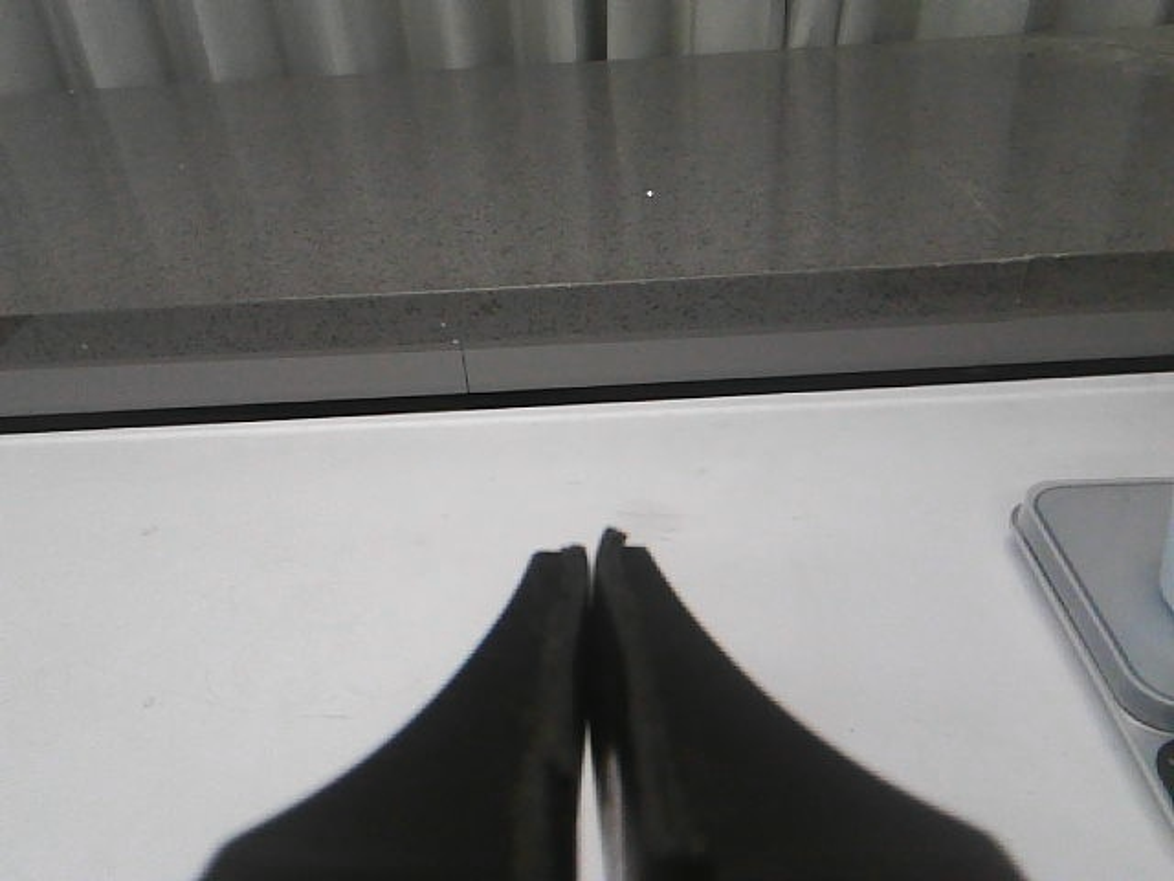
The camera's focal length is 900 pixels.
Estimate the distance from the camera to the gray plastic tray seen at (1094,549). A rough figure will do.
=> Roughly 44 centimetres from the viewpoint.
